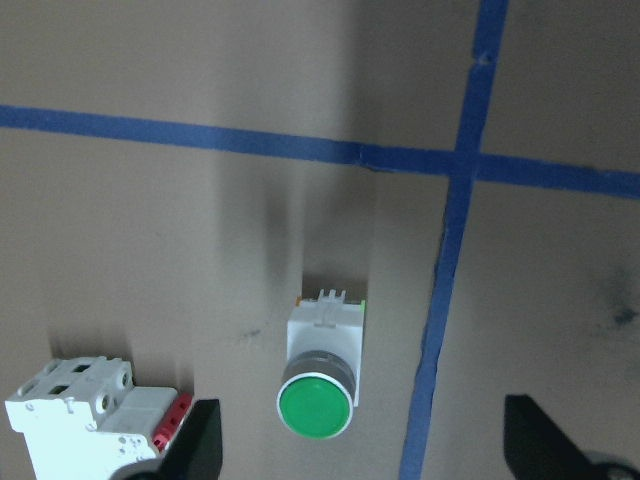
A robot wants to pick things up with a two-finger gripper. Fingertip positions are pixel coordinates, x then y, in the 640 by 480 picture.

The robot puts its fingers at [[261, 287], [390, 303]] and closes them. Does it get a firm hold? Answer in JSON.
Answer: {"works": false, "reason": "slips"}

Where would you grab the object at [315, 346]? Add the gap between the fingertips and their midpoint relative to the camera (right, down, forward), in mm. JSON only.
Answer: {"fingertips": [[264, 350], [388, 357]], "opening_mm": 50, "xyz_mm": [0, 47, 186]}

